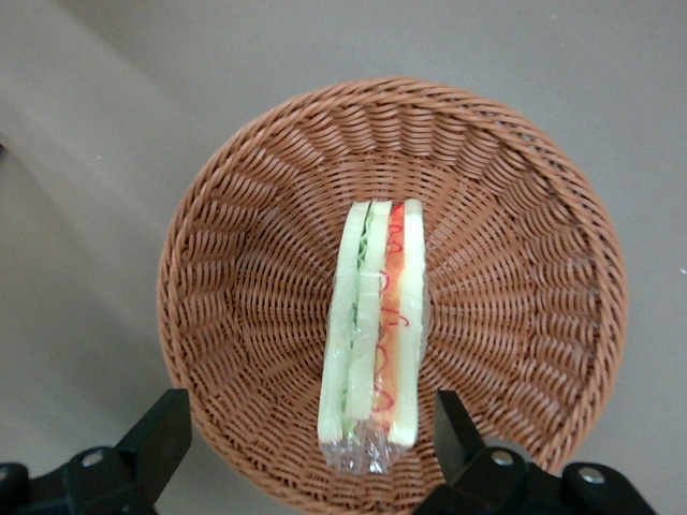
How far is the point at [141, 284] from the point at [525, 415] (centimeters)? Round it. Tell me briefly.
Approximately 30 cm.
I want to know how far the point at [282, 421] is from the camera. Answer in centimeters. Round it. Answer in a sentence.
That's 32 cm.
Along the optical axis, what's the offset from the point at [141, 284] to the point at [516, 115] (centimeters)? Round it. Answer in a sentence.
My estimate is -10 cm.
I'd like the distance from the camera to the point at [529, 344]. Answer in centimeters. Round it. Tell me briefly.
Around 30 cm.
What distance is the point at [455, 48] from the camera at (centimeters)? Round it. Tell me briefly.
Maybe 28 cm.
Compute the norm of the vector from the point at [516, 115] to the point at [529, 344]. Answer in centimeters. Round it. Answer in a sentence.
They're about 16 cm apart.
